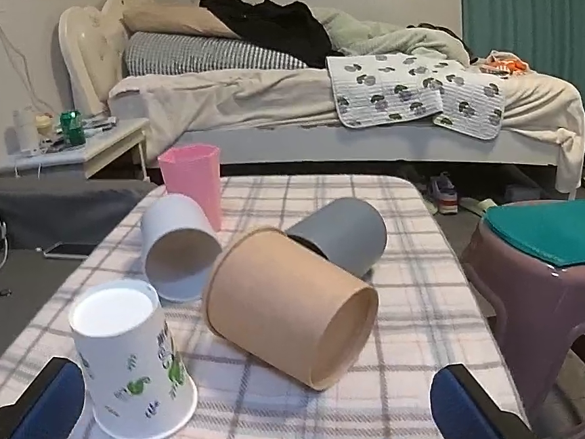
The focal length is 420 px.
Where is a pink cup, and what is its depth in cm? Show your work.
Pixel: (192, 181)
Endpoints: (166, 188), (220, 186)
Span in the image = sqrt((220 - 166)^2 + (188 - 186)^2) = 54 px
Actual span: about 5.9 cm
Depth = focal length * actual span / span in the image = 420 * 5.9 / 54 = 45.9 cm
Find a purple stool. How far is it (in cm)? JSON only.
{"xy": [565, 276], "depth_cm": 42.0}
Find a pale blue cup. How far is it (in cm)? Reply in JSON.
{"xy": [182, 255], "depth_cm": 36.2}
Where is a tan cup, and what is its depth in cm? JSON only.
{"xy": [294, 306], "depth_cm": 23.4}
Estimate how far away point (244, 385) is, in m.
0.266
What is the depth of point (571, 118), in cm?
126.5
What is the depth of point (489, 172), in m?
1.742
